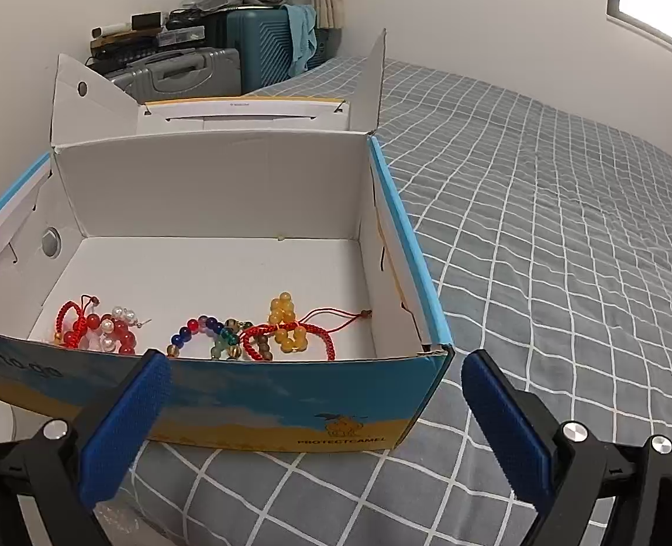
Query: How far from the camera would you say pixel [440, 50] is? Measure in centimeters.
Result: Approx. 107 cm.
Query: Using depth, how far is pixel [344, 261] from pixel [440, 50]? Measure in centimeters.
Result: Approx. 112 cm.
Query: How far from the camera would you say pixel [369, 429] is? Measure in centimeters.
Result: Approx. 19 cm.
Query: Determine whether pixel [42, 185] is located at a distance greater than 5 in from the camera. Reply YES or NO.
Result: YES.
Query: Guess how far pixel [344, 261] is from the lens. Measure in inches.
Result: Approx. 14 in.
